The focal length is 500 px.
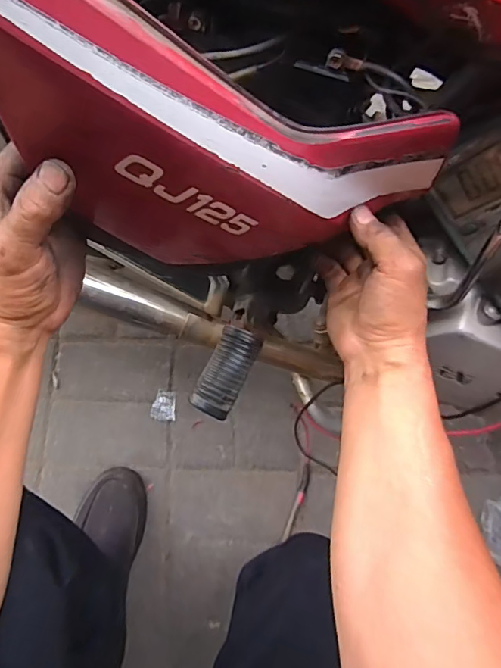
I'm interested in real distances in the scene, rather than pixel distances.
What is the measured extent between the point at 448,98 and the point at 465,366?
9.05 inches

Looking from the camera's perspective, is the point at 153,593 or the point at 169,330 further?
the point at 153,593

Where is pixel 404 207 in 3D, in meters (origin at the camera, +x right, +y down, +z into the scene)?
(0.145, -0.126, 0.481)

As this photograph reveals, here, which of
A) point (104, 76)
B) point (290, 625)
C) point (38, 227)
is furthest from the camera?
point (290, 625)

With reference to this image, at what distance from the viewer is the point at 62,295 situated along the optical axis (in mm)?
311

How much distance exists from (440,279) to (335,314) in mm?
105

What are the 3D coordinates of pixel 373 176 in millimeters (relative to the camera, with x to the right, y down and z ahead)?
(85, -113, 347)

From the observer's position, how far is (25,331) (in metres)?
0.290

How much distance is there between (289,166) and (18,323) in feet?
0.612

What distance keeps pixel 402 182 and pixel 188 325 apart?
30.8 cm

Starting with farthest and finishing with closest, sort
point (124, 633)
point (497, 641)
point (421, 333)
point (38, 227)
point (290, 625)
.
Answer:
1. point (124, 633)
2. point (290, 625)
3. point (421, 333)
4. point (497, 641)
5. point (38, 227)

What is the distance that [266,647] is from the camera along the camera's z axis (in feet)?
1.713

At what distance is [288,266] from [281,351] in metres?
0.153

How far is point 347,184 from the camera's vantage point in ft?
1.117

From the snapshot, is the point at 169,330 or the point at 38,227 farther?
the point at 169,330

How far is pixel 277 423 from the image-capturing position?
0.827 m

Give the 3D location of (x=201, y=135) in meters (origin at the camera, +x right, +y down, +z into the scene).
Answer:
(-0.026, -0.105, 0.246)

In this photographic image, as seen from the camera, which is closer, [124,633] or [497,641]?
[497,641]

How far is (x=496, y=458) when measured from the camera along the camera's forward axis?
0.852m

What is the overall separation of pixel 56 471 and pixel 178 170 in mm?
649

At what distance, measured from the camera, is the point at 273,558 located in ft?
1.968

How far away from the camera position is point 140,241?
0.692 m

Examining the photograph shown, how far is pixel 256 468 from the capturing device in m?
0.806
